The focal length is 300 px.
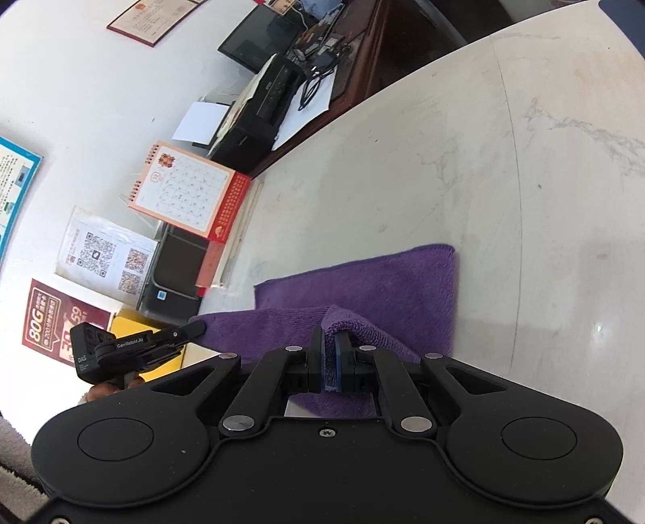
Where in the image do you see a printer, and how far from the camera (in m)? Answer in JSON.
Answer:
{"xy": [258, 117], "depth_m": 0.798}

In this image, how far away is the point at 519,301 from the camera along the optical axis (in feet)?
0.54

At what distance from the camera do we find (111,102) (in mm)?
876

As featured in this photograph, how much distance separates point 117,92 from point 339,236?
1.25 metres

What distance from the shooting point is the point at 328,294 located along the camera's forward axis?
12.99 inches

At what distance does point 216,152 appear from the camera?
89.3 cm

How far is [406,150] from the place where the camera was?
0.31 m

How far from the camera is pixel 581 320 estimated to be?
0.414 ft

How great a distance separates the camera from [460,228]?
0.736ft

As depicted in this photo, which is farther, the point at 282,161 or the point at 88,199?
the point at 88,199

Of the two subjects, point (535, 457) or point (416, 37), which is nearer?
point (535, 457)

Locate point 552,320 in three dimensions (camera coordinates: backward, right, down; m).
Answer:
(-0.142, 0.135, 0.035)

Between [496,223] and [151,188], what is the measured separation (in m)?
0.67

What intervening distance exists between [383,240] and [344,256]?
0.06 m

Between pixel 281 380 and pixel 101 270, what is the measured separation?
2.987 feet

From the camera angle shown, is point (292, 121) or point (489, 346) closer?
point (489, 346)

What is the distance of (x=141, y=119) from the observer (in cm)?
95.6

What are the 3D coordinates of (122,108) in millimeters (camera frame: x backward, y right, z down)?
(-907, -838, -632)
